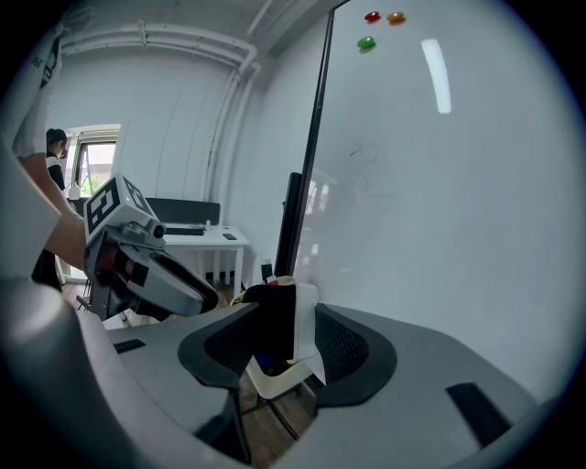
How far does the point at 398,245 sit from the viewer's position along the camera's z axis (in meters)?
0.102

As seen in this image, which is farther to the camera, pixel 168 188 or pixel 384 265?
pixel 168 188

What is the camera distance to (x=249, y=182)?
141.4 centimetres

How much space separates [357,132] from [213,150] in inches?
64.30

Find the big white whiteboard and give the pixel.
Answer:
(439, 183)

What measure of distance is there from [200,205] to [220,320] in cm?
155.4

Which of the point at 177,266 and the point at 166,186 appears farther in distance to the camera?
the point at 166,186

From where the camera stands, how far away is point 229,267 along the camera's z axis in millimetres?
1625

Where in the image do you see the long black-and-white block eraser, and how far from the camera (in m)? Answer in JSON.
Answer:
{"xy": [279, 311], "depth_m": 0.100}

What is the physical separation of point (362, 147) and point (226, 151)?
166.5 centimetres

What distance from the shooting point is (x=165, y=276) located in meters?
0.094

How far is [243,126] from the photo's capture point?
1.332 metres

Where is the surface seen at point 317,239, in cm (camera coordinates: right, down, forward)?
(3.5, 0.5, 18.2)

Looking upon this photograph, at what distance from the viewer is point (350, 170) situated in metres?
0.141

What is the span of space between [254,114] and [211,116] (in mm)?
508

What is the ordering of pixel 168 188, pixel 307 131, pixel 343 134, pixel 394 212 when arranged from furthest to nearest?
1. pixel 168 188
2. pixel 307 131
3. pixel 343 134
4. pixel 394 212

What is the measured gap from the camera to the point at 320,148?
0.176 metres

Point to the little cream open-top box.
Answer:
(277,379)

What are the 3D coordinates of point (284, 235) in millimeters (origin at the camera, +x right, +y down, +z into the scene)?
(-11, 0, 227)

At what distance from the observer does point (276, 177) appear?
974 mm
